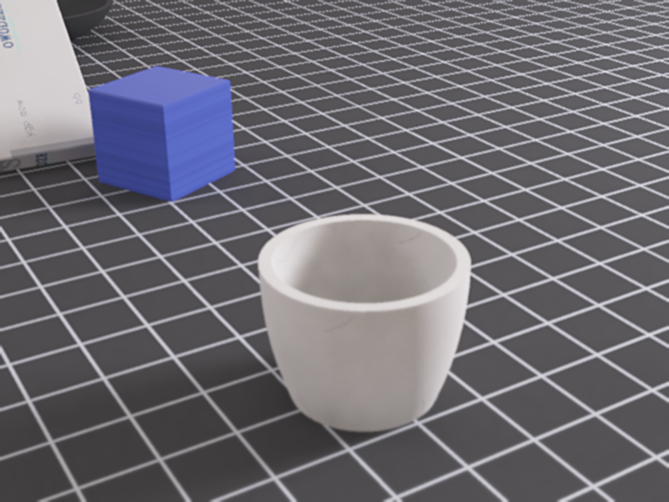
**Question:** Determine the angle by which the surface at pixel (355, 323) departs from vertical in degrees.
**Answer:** 1 deg

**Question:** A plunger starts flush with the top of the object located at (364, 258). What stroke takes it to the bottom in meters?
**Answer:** 0.031 m

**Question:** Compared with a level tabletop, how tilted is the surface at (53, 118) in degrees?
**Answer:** 36 deg

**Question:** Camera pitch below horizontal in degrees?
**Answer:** 26 deg

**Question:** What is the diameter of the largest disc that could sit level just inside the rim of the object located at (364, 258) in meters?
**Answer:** 0.042 m

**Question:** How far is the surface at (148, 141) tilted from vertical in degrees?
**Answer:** 0 deg

